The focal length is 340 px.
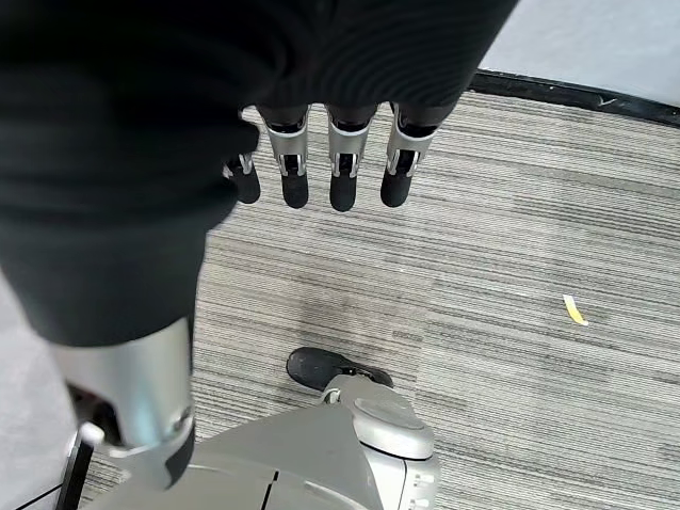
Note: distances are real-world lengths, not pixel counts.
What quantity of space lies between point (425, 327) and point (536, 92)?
0.513m

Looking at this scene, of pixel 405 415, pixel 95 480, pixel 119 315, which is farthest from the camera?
pixel 95 480

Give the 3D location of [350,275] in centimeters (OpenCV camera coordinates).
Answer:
(1.9, 4.1, 65.9)

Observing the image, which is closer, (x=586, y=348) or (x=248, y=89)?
(x=248, y=89)

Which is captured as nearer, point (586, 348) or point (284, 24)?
point (284, 24)

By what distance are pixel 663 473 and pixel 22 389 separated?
1020 mm

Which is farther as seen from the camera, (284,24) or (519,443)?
(519,443)

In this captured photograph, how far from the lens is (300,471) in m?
0.158

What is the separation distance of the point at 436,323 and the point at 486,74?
0.492 m

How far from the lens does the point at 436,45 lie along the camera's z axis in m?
0.078

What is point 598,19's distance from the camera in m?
0.549

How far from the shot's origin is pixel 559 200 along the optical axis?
68.8 centimetres

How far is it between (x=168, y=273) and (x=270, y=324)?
59.4cm

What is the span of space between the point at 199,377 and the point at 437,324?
0.462 meters

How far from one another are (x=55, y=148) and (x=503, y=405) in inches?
27.87

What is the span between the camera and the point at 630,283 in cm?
64.7

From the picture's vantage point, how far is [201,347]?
62.8 centimetres

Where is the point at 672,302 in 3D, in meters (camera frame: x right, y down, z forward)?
(0.608, 0.088, 0.636)

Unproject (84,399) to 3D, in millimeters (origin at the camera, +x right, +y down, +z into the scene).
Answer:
(-52, 29, 65)

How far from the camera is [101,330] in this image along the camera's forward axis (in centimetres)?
6.0

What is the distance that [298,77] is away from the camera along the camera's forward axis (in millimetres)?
79

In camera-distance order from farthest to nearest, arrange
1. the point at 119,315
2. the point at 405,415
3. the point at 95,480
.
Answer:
the point at 95,480, the point at 405,415, the point at 119,315

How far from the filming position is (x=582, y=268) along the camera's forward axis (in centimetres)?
65.6
